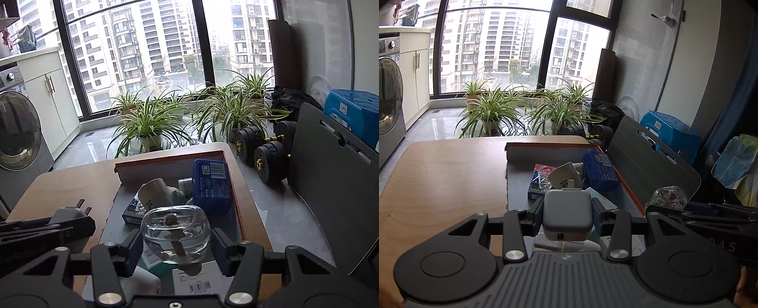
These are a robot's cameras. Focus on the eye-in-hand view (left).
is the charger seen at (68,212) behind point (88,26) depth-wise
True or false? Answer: False
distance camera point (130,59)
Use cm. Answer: ~185.7 centimeters
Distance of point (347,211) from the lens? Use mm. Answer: ~555 millimeters
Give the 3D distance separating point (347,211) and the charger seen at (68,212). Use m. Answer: ~0.727 meters
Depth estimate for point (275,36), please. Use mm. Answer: ~1395 millimeters
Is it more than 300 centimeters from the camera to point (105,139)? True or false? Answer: False
